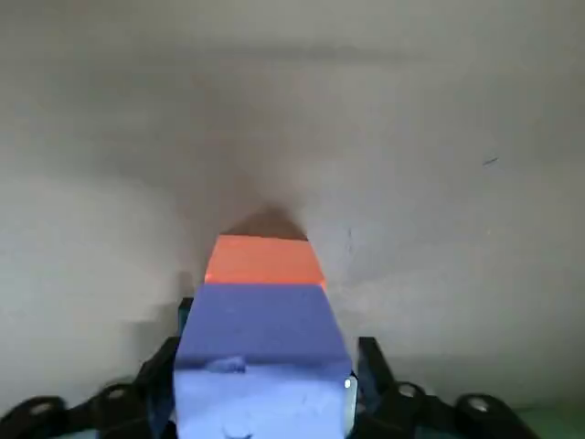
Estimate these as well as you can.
Measured in the wrist cam image, the orange block @ (266, 262)'s vertical distance from the end effector's aim line is 0.027m up.
The sideways correction needed to align the end effector with the orange block @ (266, 262) is 0.007m left.
The TCP must translate sideways to align with the purple block @ (260, 362), by 0.002m left.
Along where the gripper points, the separation between its tips and the orange block @ (266, 262) is 0.046m.
